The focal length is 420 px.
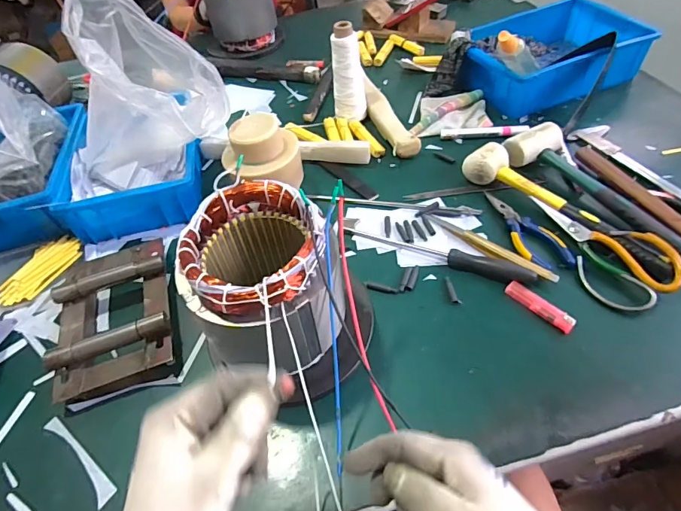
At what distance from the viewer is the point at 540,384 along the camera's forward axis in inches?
18.05

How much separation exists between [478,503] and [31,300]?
23.69 inches

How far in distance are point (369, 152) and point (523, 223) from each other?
26.1cm

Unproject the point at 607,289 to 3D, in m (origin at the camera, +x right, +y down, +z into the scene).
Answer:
(0.316, 0.039, 0.518)

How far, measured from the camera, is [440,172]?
68.5cm

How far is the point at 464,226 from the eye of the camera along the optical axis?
600 millimetres

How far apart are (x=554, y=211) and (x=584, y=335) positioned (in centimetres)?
17.0

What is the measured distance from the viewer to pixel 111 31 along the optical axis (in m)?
0.60

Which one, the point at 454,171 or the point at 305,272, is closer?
the point at 305,272

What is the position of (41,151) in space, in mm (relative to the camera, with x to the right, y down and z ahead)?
(-470, -164, 639)

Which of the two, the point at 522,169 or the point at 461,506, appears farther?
the point at 522,169

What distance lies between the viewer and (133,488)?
0.24 metres

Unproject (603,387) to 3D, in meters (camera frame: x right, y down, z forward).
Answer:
(0.276, 0.138, 0.465)

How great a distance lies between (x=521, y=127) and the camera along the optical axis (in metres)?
0.71

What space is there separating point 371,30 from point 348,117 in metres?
0.38

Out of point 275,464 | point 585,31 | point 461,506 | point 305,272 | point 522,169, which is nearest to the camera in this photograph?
point 461,506

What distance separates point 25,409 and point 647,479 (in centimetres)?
129.6

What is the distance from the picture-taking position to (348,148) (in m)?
0.69

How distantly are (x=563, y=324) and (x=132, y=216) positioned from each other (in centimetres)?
58.8

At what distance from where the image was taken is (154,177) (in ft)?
2.05

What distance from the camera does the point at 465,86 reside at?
0.80 meters

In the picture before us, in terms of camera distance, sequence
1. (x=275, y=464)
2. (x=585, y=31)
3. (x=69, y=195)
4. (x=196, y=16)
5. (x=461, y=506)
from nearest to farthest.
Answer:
1. (x=461, y=506)
2. (x=275, y=464)
3. (x=69, y=195)
4. (x=585, y=31)
5. (x=196, y=16)

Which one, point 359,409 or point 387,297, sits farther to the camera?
point 387,297
